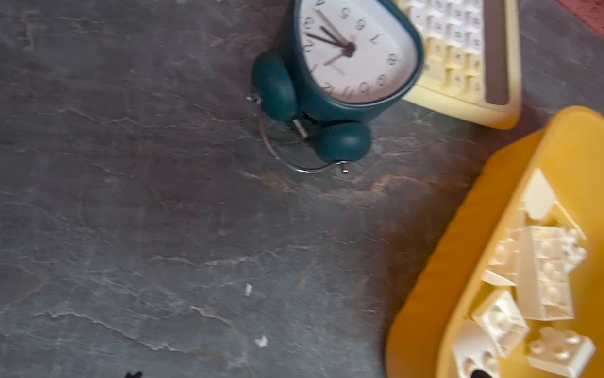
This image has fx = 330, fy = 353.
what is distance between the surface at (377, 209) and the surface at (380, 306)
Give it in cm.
6.1 cm.
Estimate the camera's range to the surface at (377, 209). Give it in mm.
228 mm.
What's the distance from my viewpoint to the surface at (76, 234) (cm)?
16.8 cm.
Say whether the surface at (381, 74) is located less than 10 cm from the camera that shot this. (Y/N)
N.
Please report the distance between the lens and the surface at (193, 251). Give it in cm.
18.4 cm.
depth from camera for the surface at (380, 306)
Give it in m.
0.213 m.
